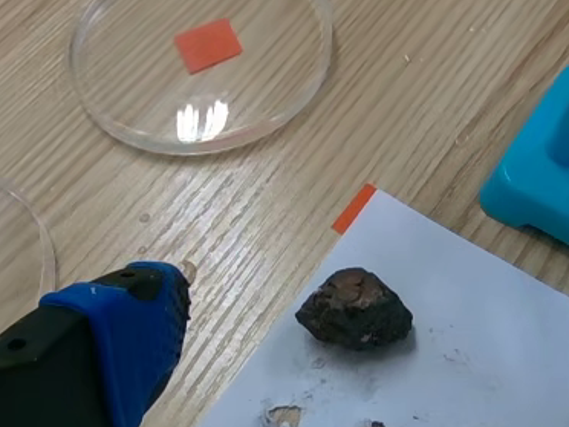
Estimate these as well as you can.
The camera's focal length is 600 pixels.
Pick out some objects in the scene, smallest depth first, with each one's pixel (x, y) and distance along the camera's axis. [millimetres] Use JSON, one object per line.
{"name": "dark brown rock", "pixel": [354, 309], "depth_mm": 146}
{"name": "orange tape piece", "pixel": [349, 215], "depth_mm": 181}
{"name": "orange tape piece", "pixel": [210, 45], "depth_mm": 212}

